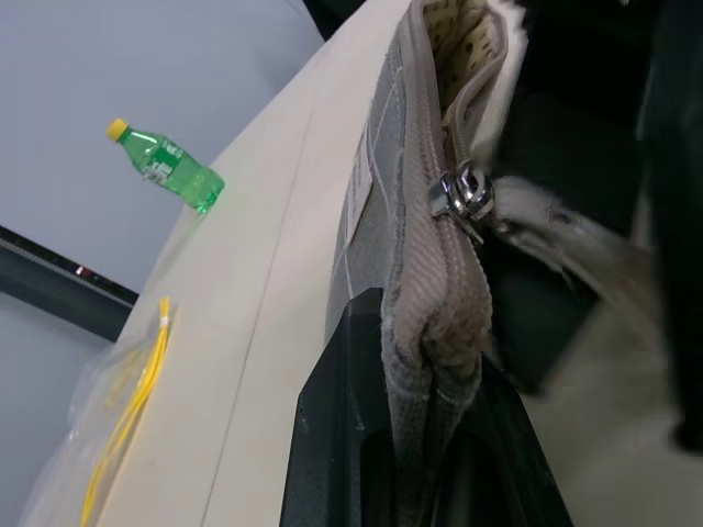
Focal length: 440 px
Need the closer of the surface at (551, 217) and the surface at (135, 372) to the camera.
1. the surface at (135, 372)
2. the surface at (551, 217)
2.
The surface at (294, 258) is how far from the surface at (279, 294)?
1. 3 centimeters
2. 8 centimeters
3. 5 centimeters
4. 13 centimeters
1.
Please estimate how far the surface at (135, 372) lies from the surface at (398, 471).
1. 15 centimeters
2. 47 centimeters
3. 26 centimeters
2.
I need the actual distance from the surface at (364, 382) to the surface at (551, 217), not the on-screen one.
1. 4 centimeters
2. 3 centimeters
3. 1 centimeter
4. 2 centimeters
1.
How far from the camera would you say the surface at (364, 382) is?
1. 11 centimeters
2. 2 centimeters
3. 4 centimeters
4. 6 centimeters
4.
